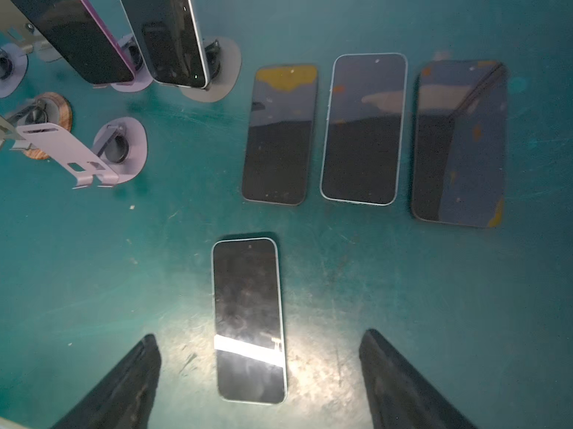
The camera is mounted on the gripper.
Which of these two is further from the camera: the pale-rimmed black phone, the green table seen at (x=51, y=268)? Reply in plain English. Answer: The green table is the farther one.
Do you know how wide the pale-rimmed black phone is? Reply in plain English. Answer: roughly 7.2 centimetres
